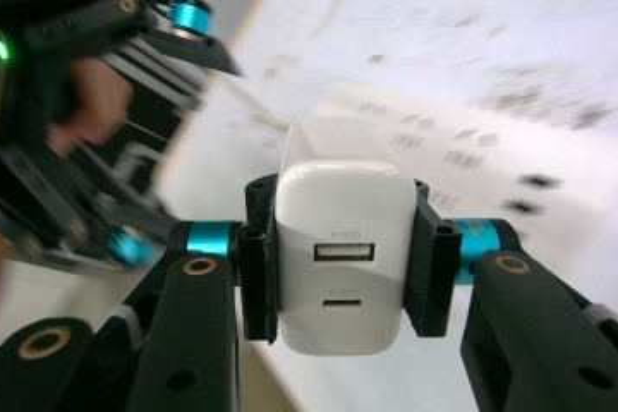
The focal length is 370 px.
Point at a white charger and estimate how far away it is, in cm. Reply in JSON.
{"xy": [345, 191], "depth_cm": 8.4}
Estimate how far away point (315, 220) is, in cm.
8.7
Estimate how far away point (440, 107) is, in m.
0.225
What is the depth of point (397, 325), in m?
0.098
